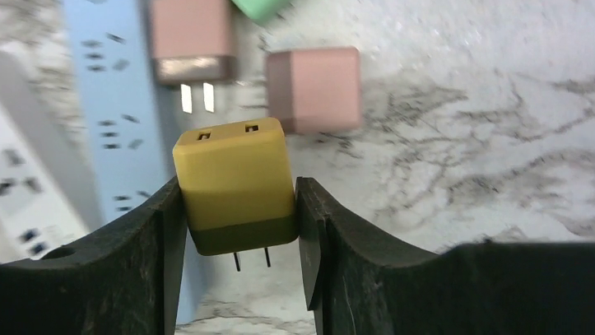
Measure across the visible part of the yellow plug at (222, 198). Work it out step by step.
Physical span ≈ 3.9 cm
Edges: (185, 206), (293, 185)
Span in pixels = √((293 − 185)² + (206 − 185)²) = 110 px
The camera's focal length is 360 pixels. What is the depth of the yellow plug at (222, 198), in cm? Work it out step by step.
Depth = focal length × physical span ÷ span in pixels = 360 × 3.9 ÷ 110 = 12.8 cm
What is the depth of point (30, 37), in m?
0.22
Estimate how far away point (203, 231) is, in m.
0.13
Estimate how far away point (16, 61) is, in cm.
22.6
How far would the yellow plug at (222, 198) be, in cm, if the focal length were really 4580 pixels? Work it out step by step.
Depth = focal length × physical span ÷ span in pixels = 4580 × 3.9 ÷ 110 = 162.4 cm
